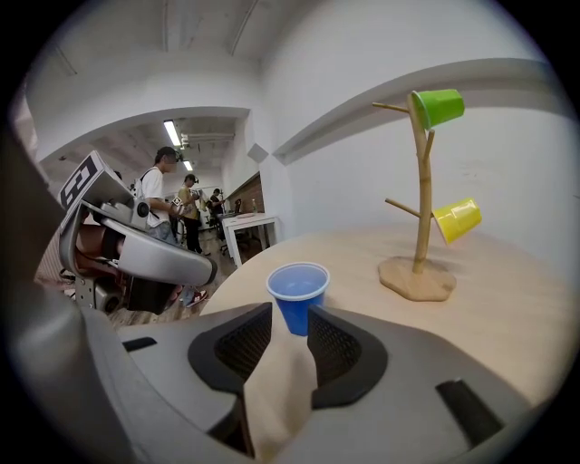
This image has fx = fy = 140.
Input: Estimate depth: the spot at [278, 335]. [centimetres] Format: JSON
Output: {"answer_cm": 15.0}
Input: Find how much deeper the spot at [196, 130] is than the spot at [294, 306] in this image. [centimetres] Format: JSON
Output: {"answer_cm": 240.6}
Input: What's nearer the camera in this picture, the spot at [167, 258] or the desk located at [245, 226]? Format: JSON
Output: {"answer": "spot at [167, 258]"}
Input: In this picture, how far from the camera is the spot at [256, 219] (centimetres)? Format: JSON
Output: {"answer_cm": 143.3}
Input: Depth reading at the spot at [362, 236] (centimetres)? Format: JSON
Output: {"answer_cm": 50.7}
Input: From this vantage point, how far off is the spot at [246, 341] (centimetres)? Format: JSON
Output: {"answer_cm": 7.1}
